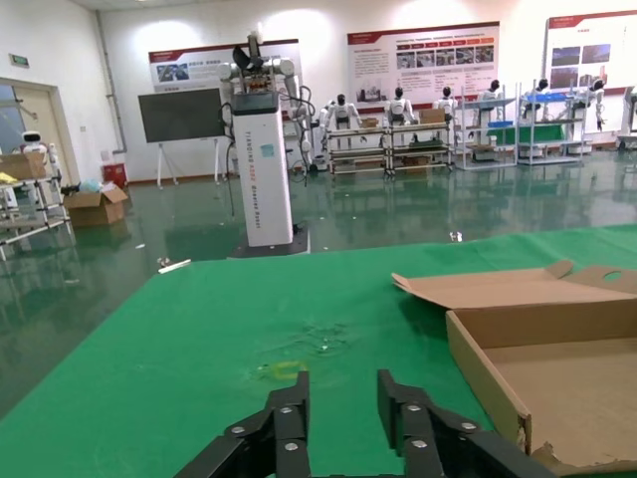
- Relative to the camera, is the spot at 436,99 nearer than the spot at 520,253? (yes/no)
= No
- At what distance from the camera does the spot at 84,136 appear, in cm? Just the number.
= 609
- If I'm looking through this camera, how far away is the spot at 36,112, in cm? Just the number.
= 538
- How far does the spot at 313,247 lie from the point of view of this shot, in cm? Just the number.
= 320
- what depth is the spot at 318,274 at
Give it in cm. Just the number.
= 80
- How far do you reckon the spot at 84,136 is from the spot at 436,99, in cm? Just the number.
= 569
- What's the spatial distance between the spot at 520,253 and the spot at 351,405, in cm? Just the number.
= 59
